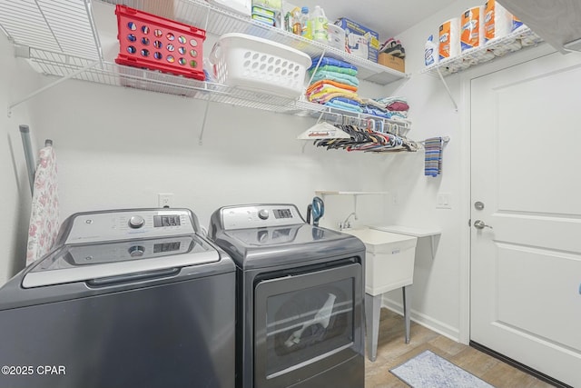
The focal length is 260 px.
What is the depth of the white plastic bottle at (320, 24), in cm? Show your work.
Edges: (319, 5), (319, 42)
Real span ≈ 25.9 cm
Span in the image = 42 - 5 = 37 px
Depth = focal length × real span / span in the image = 260 × 25.9 / 37 = 182.0 cm
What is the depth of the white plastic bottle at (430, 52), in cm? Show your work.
Edges: (431, 34), (431, 66)
Real span ≈ 24.2 cm
Span in the image = 66 - 34 = 32 px
Depth = focal length × real span / span in the image = 260 × 24.2 / 32 = 196.6 cm
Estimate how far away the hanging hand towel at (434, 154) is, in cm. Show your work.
Edges: (433, 137), (433, 177)
Real span ≈ 33.7 cm
Span in the image = 177 - 137 = 40 px
Depth = focal length × real span / span in the image = 260 × 33.7 / 40 = 219.1 cm
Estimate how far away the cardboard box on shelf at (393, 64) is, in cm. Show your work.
Edges: (378, 57), (405, 66)
Real span ≈ 27.1 cm
Span in the image = √((405 - 378)² + (66 - 57)²) = 28 px
Depth = focal length × real span / span in the image = 260 × 27.1 / 28 = 251.6 cm
